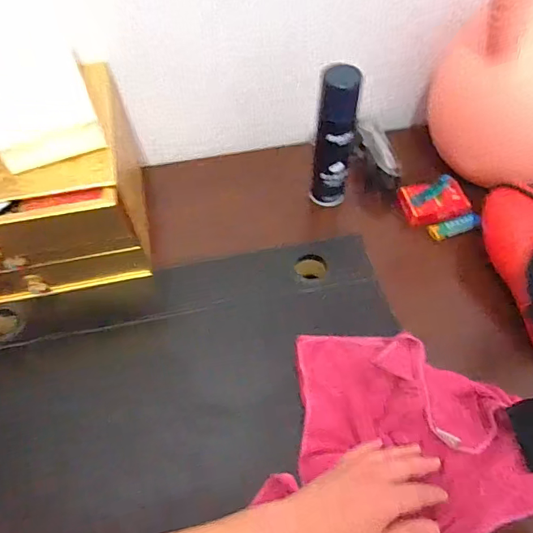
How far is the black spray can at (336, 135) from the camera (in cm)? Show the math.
Endpoints: (344, 64), (325, 207)
Real size: about 19.8 cm
Size in pixels = sqrt((344 - 325)^2 + (207 - 64)^2) = 144 px
Focal length: about 440 px
Distance from the camera = focal length * real size / size in pixels = 440 * 19.8 / 144 = 60.5 cm
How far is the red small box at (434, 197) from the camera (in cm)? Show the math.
Endpoints: (401, 210), (464, 192)
Real size: about 9.8 cm
Size in pixels = sqrt((464 - 401)^2 + (210 - 192)^2) = 66 px
Distance from the camera = focal length * real size / size in pixels = 440 * 9.8 / 66 = 65.3 cm
